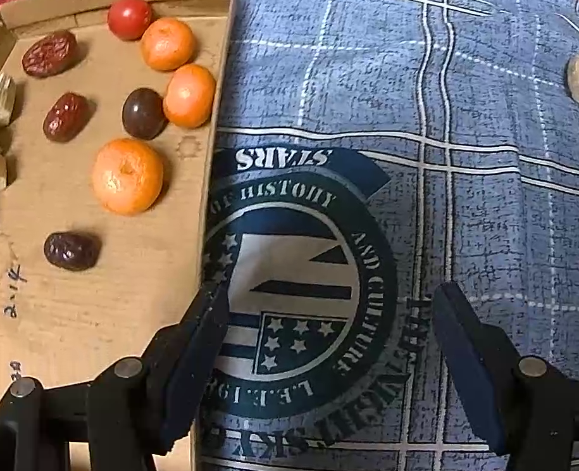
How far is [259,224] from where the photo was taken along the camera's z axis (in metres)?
0.185

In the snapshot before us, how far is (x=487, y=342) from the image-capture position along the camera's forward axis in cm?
8.0

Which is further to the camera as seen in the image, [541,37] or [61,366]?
[541,37]

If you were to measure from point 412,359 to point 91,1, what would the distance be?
0.987 feet

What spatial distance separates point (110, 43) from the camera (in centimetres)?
22.7

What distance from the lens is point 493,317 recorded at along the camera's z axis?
0.164 m

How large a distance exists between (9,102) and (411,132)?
0.828ft

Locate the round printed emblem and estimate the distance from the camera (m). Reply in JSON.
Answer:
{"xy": [295, 261], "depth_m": 0.180}

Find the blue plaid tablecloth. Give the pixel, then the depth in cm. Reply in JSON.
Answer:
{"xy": [459, 140], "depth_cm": 19.9}

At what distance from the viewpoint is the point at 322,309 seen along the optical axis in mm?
172

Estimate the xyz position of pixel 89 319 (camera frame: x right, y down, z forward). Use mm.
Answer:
(-96, 42, 167)

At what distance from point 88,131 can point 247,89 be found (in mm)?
99

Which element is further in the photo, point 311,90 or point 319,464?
point 311,90

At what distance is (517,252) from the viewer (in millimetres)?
174

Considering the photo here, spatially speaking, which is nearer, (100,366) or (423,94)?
(100,366)

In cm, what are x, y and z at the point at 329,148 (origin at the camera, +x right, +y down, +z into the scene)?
(2.1, -4.5, 19.7)

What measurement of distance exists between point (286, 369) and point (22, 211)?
0.166m

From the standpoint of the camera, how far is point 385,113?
20.6 cm

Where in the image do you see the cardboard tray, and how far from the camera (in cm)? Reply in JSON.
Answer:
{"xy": [67, 318], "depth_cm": 16.6}

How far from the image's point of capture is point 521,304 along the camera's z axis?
6.51 inches
